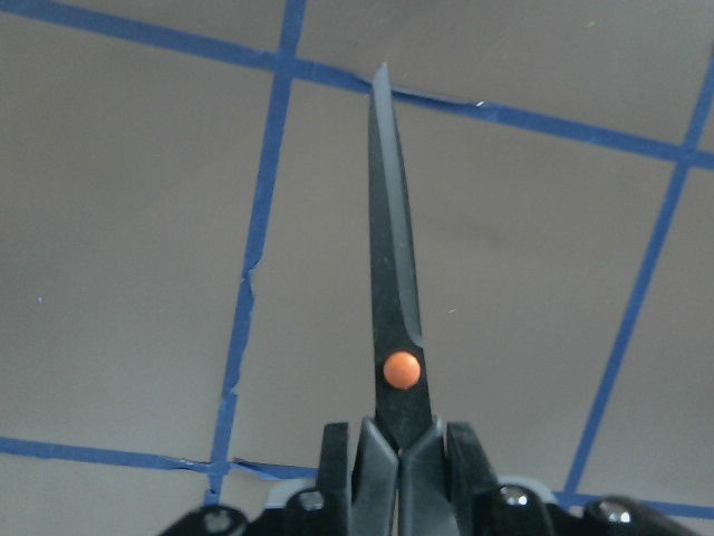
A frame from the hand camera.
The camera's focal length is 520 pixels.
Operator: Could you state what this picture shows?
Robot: The picture shows a gripper holding a pair of closed scissors above a flat surface marked with blue lines.
Operator: Where along the depth axis is the scissors at pixel <393, 324>, counting from the camera?
Robot: 5.7 in
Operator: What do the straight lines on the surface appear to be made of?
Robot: Adhesive tape.
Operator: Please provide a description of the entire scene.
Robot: A dark gripper at the bottom of the view holds a pair of closed scissors with dark blades and a round orange pivot. The blades point toward the top of the picture. Beneath them is a plain greyish-brown surface marked with a grid of blue tape.
